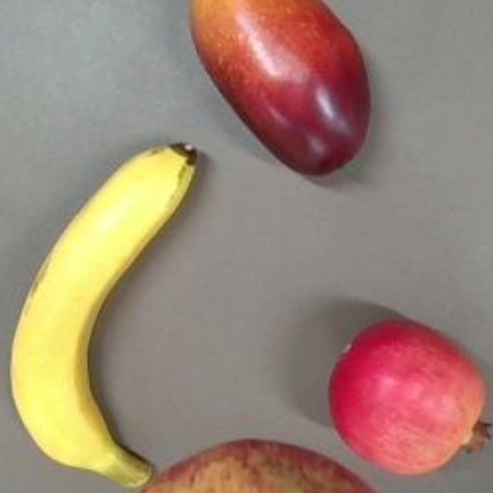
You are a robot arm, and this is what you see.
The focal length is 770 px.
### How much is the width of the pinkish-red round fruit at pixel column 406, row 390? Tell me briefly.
8 centimeters or so.

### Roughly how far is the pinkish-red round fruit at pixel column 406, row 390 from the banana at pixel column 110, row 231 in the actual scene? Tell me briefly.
17 centimeters or so.

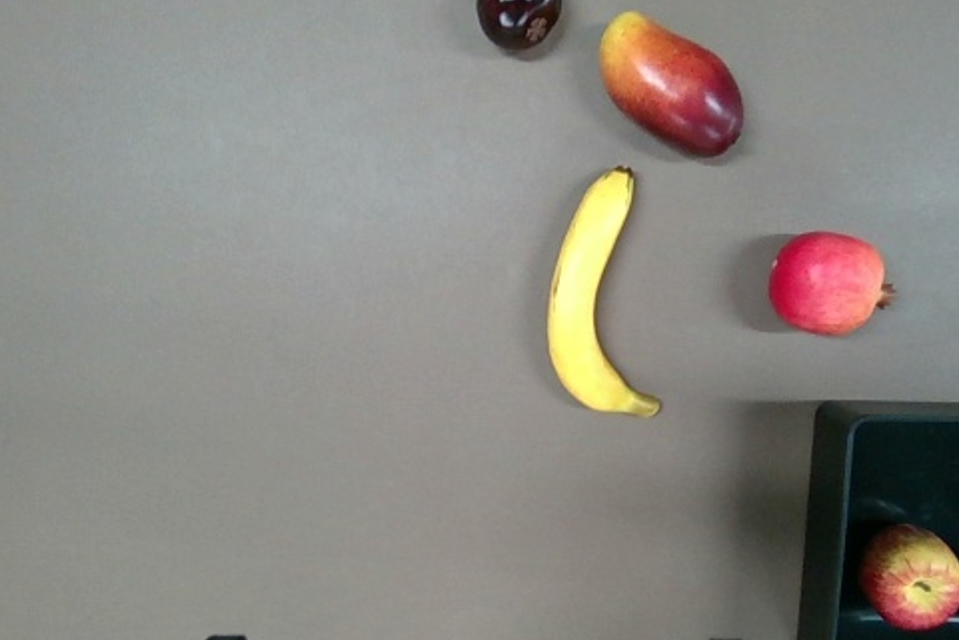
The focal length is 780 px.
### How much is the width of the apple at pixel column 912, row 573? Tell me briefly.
7 centimeters or so.

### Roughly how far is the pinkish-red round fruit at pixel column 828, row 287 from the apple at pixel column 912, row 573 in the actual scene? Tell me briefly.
22 centimeters or so.

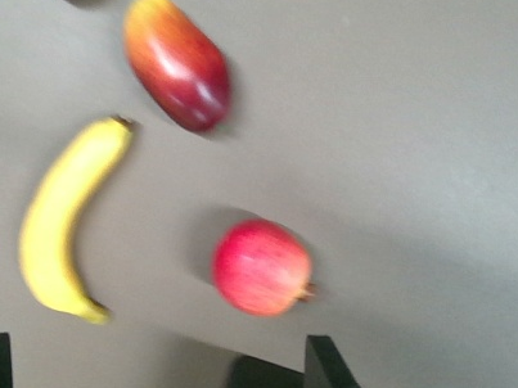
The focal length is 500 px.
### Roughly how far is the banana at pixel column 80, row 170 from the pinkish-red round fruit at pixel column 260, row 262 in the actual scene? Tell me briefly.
17 centimeters or so.

